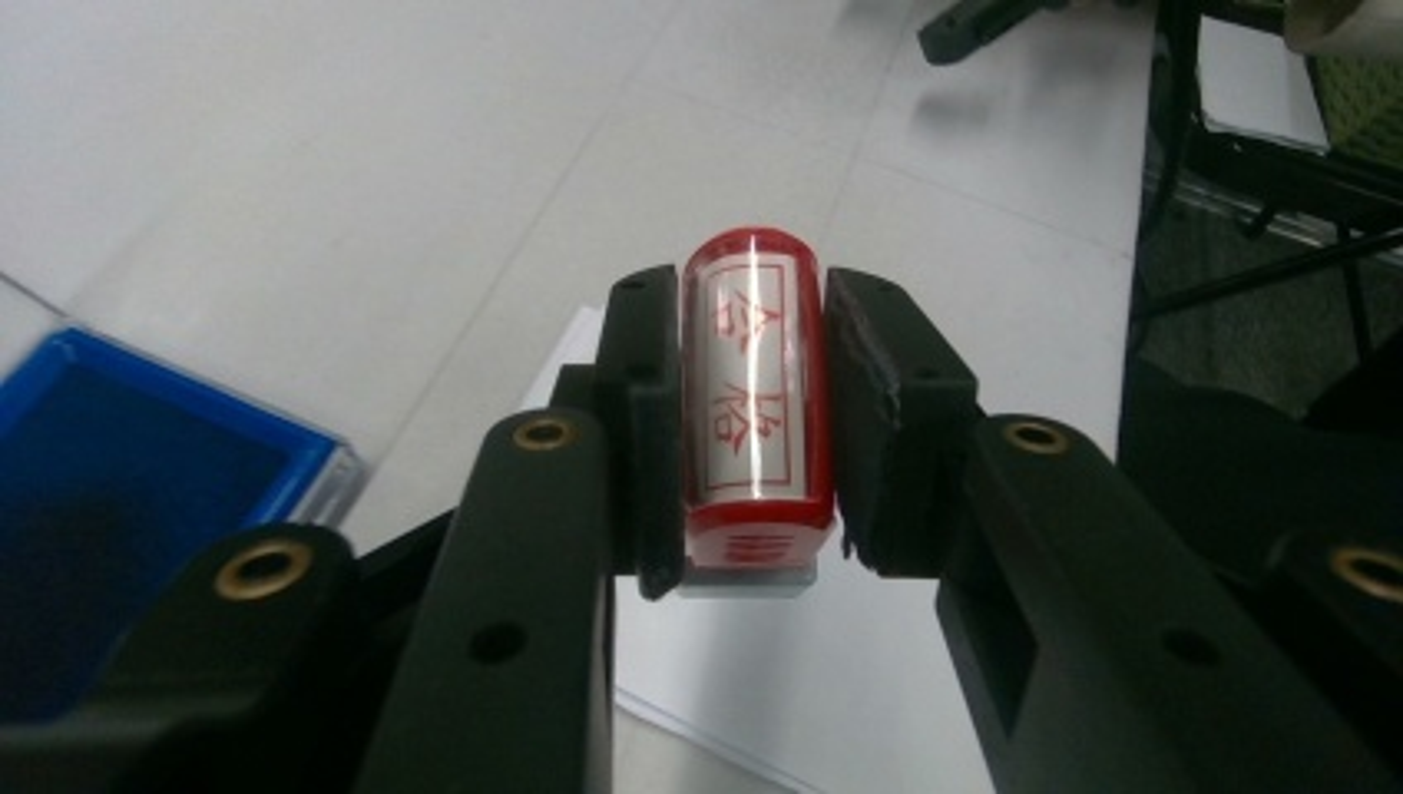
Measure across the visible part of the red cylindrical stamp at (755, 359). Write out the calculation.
Actual size ≈ 5.0 cm
Endpoints: (753, 229), (760, 566)
Size in the image = √((760 − 753)² + (566 − 229)²) = 337 px
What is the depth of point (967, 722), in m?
0.179
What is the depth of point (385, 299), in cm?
22.2
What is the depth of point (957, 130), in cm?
28.2
